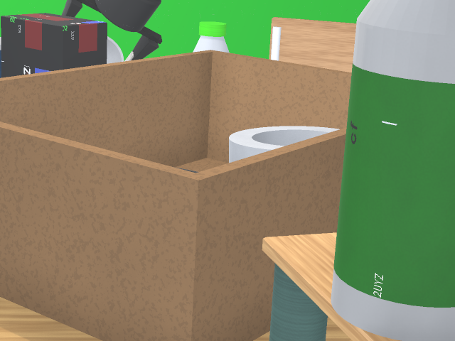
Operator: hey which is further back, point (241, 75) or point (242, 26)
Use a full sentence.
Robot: Of the two, point (241, 75) and point (242, 26), the farther is point (242, 26).
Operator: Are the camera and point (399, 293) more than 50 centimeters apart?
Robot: No.
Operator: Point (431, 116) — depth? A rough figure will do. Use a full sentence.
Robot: The distance from the camera to point (431, 116) comes out to 32 centimeters.
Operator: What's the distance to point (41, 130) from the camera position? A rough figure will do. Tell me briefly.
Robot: In camera coordinates, point (41, 130) has a depth of 78 centimeters.
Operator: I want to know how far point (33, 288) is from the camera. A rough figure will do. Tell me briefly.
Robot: The depth of point (33, 288) is 59 centimeters.
